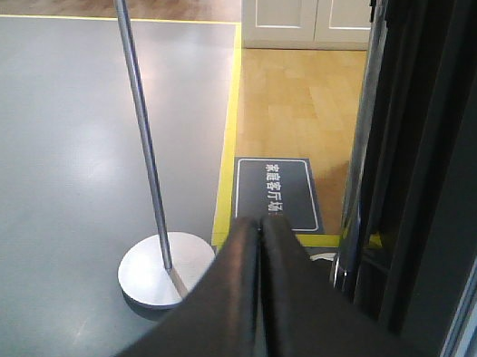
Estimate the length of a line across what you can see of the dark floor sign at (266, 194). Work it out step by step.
Actual size ≈ 29.6 cm
Edges: (233, 194), (316, 196)
Apparent size = √((316 − 233)² + (196 − 194)²) = 83 px
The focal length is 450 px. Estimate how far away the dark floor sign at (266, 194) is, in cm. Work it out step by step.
Distance = focal length × actual size ÷ apparent size = 450 × 29.6 ÷ 83 = 160.5 cm
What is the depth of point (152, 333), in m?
0.066
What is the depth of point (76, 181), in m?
1.652
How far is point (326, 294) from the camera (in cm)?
7.9
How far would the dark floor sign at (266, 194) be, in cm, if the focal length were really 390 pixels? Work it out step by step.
Distance = focal length × actual size ÷ apparent size = 390 × 29.6 ÷ 83 = 139.1 cm
